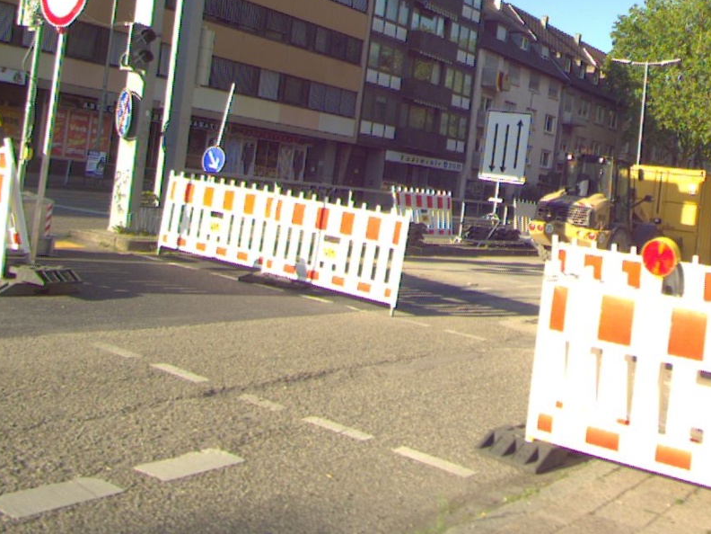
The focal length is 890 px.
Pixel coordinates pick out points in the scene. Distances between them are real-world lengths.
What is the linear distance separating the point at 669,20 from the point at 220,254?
212ft

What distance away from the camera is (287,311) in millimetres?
9171

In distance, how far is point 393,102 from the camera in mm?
51694

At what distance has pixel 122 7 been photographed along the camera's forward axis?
37.0 meters

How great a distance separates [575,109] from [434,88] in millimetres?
22392

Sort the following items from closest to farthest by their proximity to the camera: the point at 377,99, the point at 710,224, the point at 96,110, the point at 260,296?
the point at 260,296, the point at 710,224, the point at 96,110, the point at 377,99

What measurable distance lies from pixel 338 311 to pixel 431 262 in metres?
6.72

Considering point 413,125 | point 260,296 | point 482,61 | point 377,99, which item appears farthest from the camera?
point 482,61

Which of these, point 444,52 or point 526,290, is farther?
point 444,52

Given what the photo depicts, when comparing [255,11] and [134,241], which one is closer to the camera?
[134,241]

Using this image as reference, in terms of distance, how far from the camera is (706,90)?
6465 centimetres

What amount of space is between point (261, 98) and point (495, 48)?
2197 centimetres

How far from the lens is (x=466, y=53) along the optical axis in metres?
56.7

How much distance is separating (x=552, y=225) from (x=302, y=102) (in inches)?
1137

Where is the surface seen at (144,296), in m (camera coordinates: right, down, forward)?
(-1.98, 0.25, 9.06)

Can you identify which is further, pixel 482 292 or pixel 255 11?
pixel 255 11

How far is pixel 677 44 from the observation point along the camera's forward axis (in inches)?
2657

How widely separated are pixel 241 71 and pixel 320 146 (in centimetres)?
817

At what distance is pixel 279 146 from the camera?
46.2 meters

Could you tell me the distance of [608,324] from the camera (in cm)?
477

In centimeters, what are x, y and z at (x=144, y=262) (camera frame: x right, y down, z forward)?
(-257, -8, 1170)

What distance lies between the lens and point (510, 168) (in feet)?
66.3

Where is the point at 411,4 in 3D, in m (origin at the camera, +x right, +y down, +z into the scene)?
(3.31, -14.88, 51.48)
